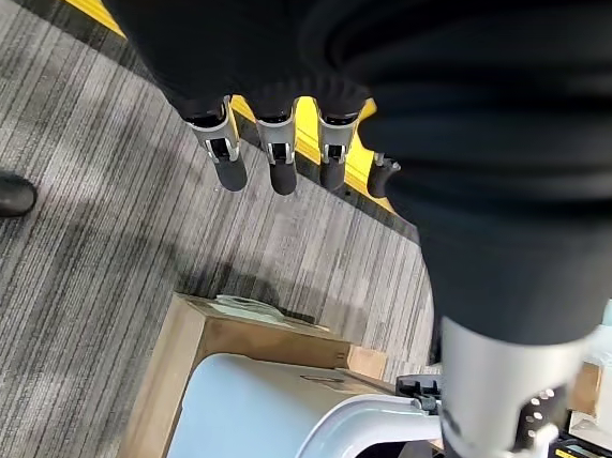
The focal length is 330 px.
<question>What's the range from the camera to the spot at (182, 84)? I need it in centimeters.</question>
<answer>8.4 cm</answer>
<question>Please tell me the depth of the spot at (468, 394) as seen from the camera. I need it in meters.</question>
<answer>0.068 m</answer>
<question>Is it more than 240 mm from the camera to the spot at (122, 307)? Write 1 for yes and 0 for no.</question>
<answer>1</answer>
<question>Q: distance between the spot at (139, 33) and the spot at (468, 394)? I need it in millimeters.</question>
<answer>100 mm</answer>
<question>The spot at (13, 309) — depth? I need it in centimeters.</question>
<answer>47.7 cm</answer>
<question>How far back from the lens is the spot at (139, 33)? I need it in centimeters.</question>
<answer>7.0 cm</answer>
